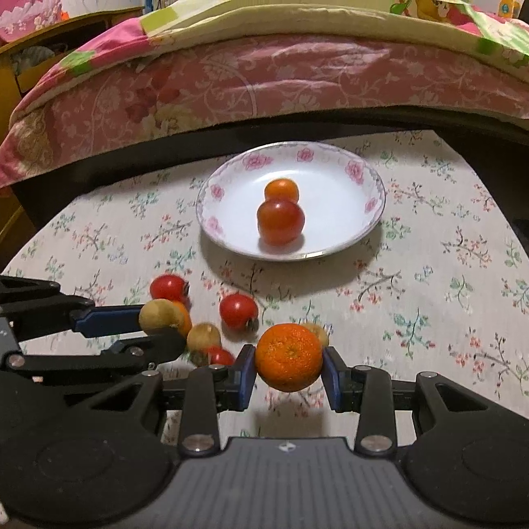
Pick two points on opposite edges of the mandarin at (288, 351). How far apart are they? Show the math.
Physical size ≈ 3.1 cm
Opposite edges: (288, 323), (288, 392)
Size in pixels = 392 - 323 = 69 px
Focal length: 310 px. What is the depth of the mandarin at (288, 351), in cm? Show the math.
Depth = focal length * physical size / size in pixels = 310 * 3.1 / 69 = 13.9 cm
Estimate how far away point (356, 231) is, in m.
0.263
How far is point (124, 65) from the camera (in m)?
0.281
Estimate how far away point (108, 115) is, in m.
0.318
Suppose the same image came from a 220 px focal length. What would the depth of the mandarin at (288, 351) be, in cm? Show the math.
Depth = focal length * physical size / size in pixels = 220 * 3.1 / 69 = 9.9 cm
